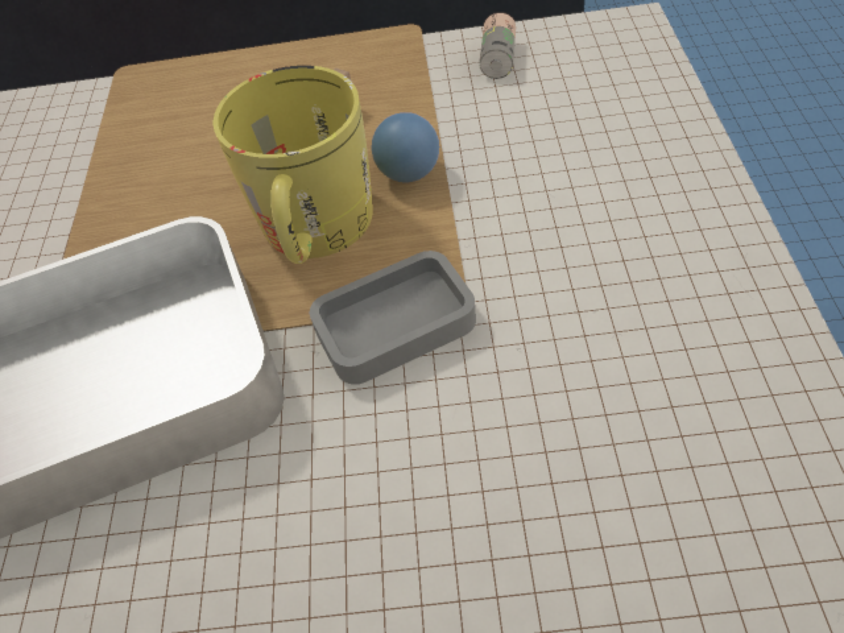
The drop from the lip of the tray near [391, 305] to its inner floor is 1.2cm.
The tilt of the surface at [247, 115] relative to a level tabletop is 88°.
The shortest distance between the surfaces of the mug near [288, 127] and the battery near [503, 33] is 14.3cm.
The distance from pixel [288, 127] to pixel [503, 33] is 19.5cm.
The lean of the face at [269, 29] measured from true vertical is 0°.
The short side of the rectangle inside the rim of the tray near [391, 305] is 4.5cm.
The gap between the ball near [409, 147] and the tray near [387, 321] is 6.9cm.
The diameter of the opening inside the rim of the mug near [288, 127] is 8.0cm.
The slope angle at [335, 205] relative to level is 86°.
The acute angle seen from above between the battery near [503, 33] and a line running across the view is 83°.
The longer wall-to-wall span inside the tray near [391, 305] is 7.7cm.
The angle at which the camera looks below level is 52°.
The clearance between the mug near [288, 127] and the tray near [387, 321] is 2.4cm.
